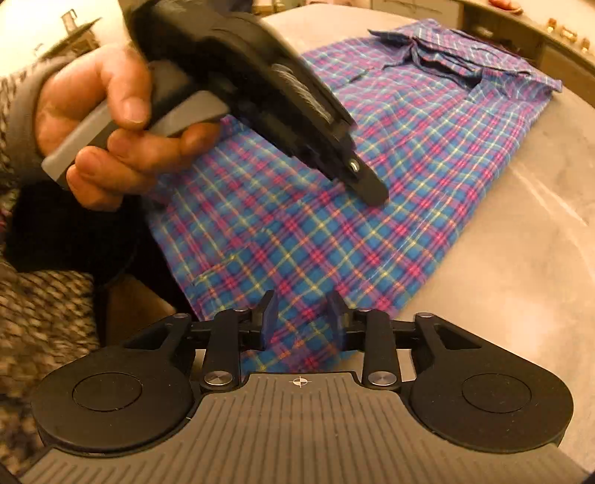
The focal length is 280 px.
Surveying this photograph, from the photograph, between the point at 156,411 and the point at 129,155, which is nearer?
the point at 156,411

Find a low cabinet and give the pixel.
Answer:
(539, 29)

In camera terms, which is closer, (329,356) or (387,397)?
(387,397)

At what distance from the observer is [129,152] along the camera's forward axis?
12.0 cm

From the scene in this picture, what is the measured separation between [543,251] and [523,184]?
89mm

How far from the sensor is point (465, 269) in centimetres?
20.1

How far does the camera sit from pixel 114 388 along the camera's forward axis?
0.157 ft

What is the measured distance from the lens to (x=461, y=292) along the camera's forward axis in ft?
0.628

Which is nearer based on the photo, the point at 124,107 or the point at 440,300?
the point at 124,107

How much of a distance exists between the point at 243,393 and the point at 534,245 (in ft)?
0.925

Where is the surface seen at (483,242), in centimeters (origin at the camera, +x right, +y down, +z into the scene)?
(16.1, 0.1, 21.2)

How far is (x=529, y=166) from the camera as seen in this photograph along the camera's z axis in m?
0.255

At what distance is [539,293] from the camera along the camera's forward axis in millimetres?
177

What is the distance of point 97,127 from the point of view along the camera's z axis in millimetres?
112

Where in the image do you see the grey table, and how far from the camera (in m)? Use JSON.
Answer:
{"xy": [521, 242], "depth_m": 0.206}

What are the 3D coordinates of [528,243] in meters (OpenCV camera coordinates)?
(0.217, 0.002, 0.204)

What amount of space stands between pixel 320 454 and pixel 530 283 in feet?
0.803

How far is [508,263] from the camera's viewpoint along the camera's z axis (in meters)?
0.197

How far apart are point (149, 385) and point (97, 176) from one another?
4.78 inches
